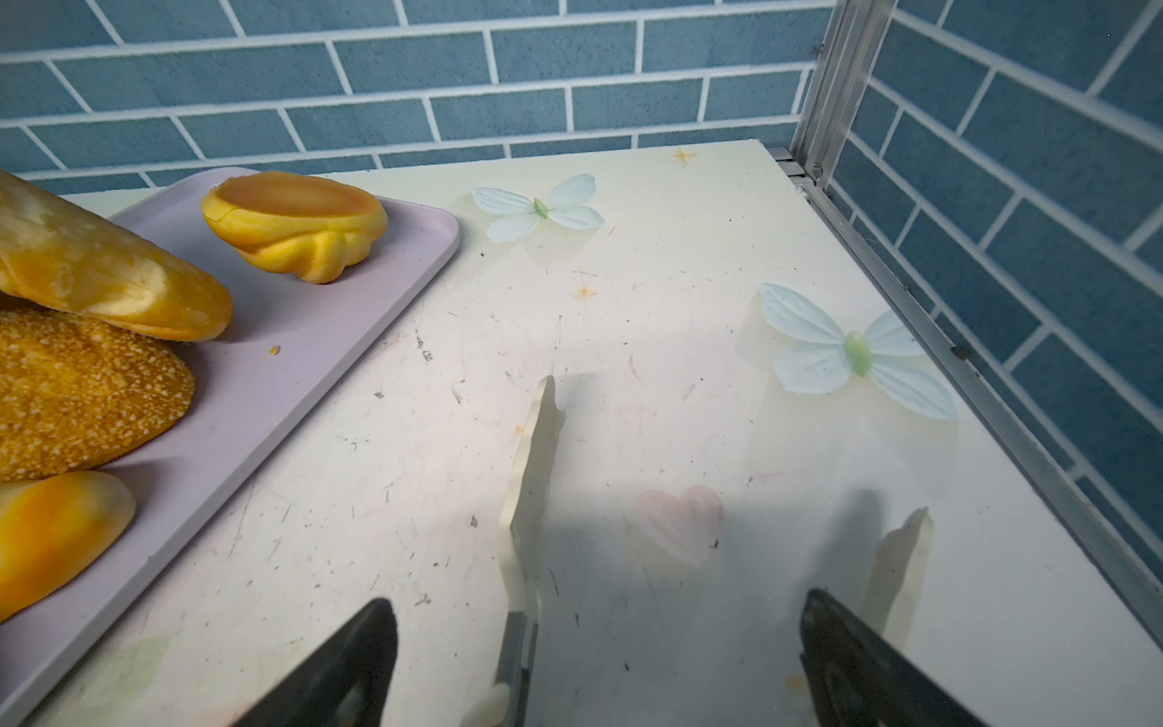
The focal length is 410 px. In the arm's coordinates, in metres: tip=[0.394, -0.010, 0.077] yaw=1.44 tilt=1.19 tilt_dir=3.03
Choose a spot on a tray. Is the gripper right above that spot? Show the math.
Tray: at (260, 389)
Spot straight below the gripper: (595, 666)
Gap right in the picture ≈ -0.178 m
Gap up in the picture ≈ 0.117 m
Picture right, in the arm's axes = (cos(yaw), sin(yaw)) = (cos(1.44), sin(1.44)) = (0.130, 0.991)
Picture up, in the arm's axes = (-sin(yaw), cos(yaw)) = (-0.991, 0.130)
Move = gap right · picture right + gap up · picture up = -0.178 · (0.130, 0.991) + 0.117 · (-0.991, 0.130) = (-0.139, -0.161) m
Goal = tip + move = (0.394, -0.010) + (-0.139, -0.161) = (0.255, -0.171) m
Length of the move = √((-0.139)² + (-0.161)²) = 0.213 m
Lined up (within 0.02 m)? 0.213 ≥ 0.02, so no
